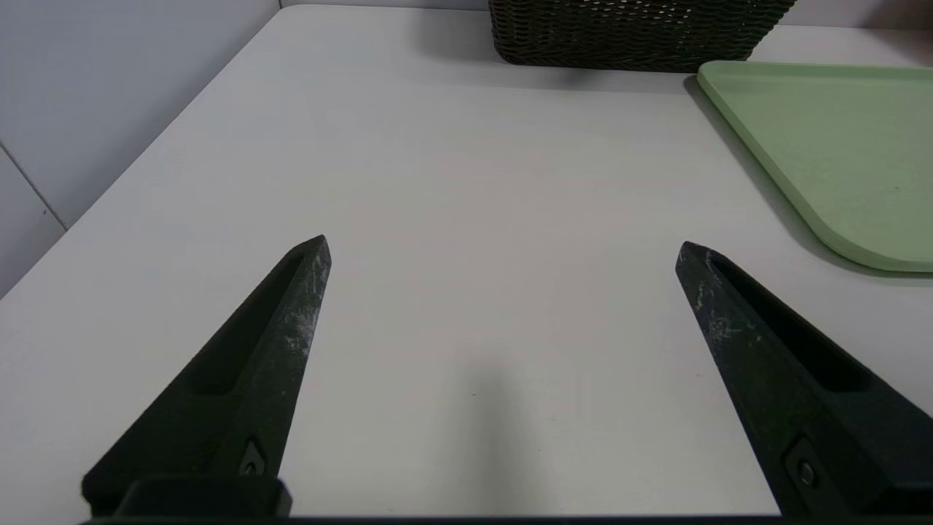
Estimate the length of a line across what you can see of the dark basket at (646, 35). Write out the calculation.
Real span ≈ 23.9 cm
Opposite edges: (493, 36), (764, 36)
Span in pixels = 764 - 493 = 271 px
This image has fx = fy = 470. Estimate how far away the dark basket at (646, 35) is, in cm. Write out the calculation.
Distance = focal length × real span / span in pixels = 470 × 23.9 / 271 = 41.5 cm
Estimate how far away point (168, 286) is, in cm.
23.1
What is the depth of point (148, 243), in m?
0.253
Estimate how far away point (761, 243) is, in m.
0.268
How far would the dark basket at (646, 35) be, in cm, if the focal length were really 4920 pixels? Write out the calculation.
Distance = focal length × real span / span in pixels = 4920 × 23.9 / 271 = 433.9 cm
